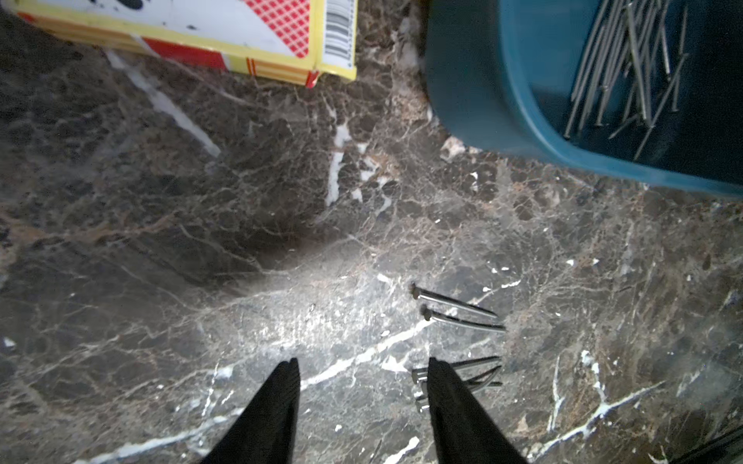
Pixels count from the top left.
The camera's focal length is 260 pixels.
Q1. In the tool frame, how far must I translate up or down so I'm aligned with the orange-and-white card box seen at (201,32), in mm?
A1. up 103 mm

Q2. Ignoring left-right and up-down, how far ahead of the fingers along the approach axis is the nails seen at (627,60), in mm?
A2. around 143 mm

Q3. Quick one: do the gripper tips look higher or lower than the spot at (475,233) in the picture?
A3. lower

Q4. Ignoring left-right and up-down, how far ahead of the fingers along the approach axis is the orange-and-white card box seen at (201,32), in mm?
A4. around 48 mm

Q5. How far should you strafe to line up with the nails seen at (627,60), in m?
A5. right 0.179 m

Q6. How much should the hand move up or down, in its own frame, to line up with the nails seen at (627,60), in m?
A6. up 0.102 m

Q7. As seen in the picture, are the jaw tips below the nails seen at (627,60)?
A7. yes

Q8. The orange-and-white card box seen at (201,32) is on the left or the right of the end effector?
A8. left

